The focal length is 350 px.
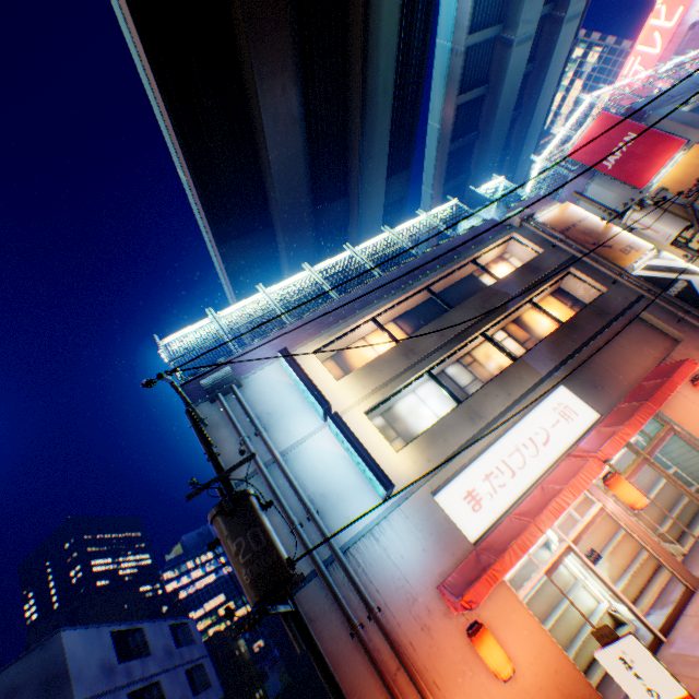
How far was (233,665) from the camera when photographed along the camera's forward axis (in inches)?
2231

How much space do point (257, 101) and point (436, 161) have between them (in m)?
18.5

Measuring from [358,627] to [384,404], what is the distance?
604 centimetres

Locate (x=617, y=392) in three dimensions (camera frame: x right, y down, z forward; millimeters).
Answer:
(8949, 1440, 11664)

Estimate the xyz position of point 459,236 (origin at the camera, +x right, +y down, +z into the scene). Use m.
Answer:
(5.06, -5.22, 16.12)

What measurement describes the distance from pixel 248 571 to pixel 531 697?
672 cm

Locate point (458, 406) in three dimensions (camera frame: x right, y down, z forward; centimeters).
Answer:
(343, 181, 1104)

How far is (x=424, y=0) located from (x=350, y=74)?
21.9 feet

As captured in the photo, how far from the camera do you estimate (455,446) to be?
1029 centimetres

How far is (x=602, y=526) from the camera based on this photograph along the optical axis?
35.2ft

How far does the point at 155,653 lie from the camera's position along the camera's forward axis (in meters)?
21.2

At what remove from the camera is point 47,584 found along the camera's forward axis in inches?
2363

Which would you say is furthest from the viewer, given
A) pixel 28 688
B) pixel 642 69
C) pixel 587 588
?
pixel 642 69

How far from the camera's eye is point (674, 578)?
9.30m

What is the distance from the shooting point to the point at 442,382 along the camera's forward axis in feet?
41.8

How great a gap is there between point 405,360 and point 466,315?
10.8ft

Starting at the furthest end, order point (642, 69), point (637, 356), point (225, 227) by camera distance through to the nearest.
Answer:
point (642, 69)
point (225, 227)
point (637, 356)

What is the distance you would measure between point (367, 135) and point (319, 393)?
66.9 ft

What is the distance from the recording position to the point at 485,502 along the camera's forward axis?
9.59 metres

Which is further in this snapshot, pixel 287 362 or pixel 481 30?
pixel 481 30

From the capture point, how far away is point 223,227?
23406 mm

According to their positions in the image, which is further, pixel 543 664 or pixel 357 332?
pixel 357 332

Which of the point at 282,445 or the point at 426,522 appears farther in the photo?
the point at 282,445
